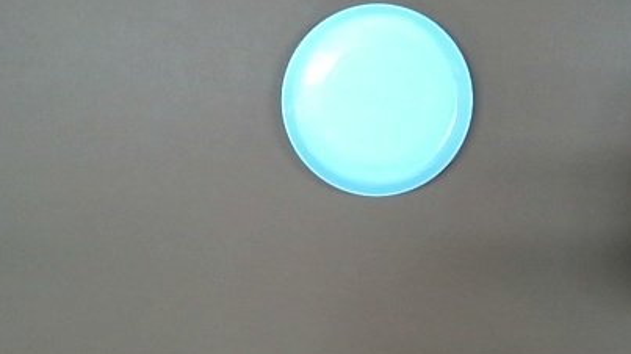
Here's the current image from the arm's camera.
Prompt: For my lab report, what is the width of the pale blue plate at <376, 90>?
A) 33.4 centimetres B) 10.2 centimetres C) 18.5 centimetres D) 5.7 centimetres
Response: C

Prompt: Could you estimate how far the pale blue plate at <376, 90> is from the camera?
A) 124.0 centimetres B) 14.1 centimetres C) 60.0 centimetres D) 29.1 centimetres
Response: C

